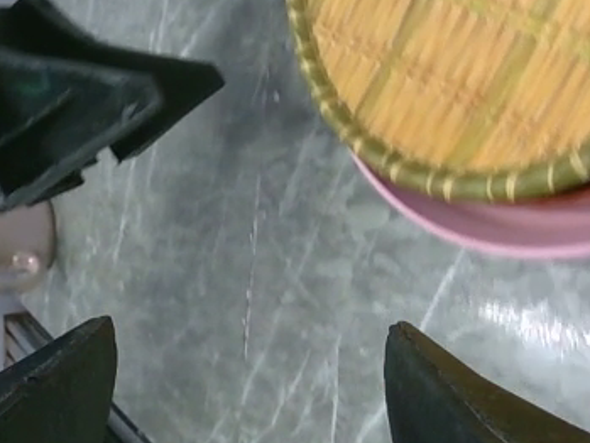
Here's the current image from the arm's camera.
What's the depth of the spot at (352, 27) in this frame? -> 25.5 centimetres
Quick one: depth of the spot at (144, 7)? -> 46.7 centimetres
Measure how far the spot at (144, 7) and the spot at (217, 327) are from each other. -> 23.2 centimetres
